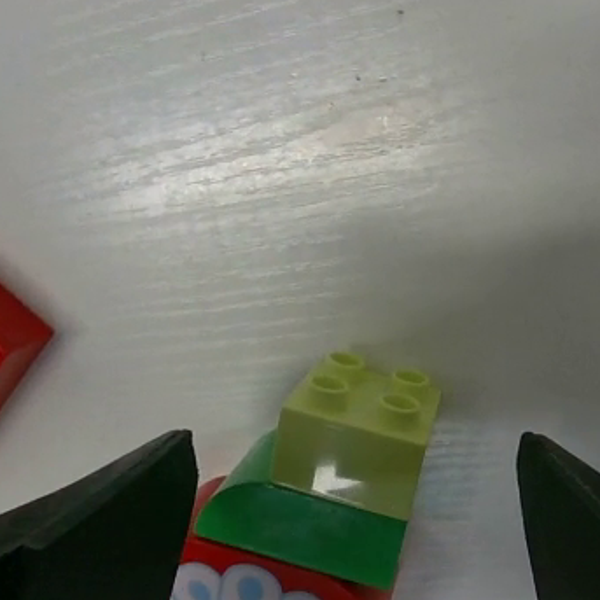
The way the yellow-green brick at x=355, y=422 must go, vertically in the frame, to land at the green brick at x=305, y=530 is down.
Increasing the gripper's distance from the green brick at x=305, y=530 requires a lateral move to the right.
